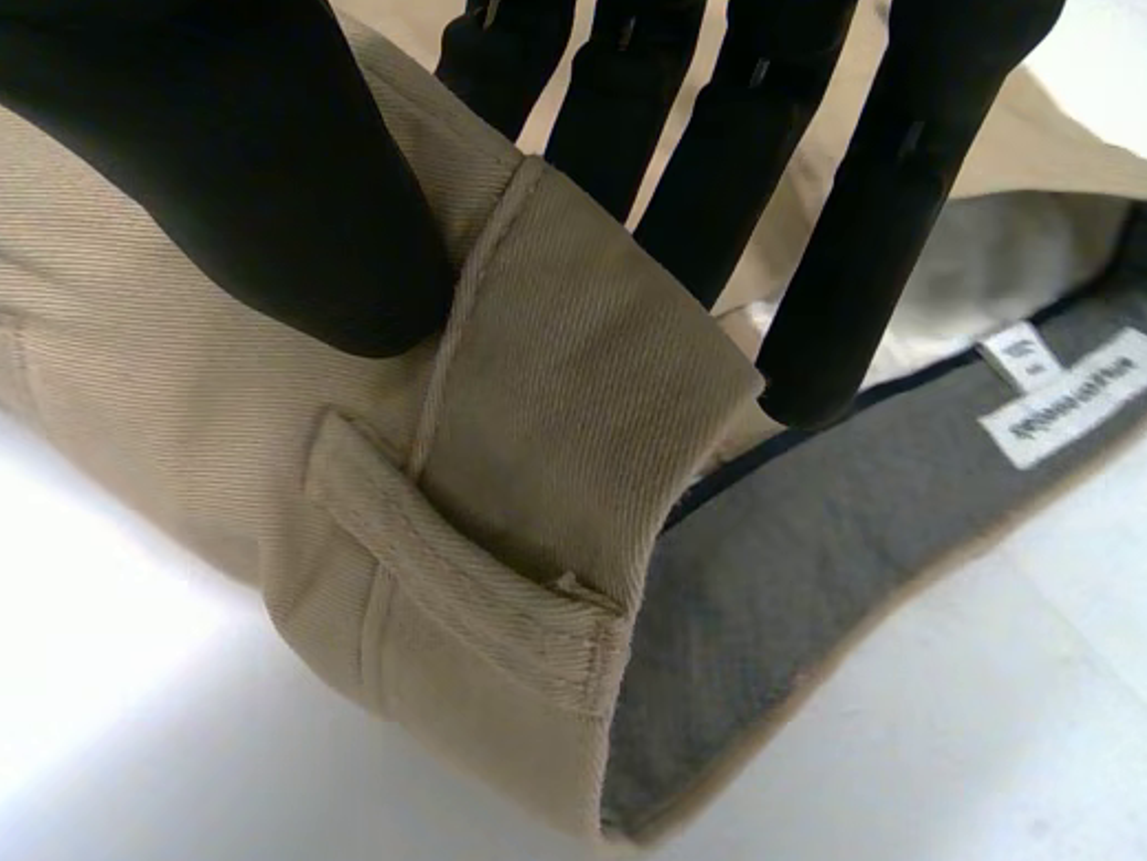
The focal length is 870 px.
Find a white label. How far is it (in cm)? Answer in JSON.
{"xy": [1084, 394], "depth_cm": 25.6}
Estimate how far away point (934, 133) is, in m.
0.11
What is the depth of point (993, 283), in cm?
26.9
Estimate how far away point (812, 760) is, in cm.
17.3
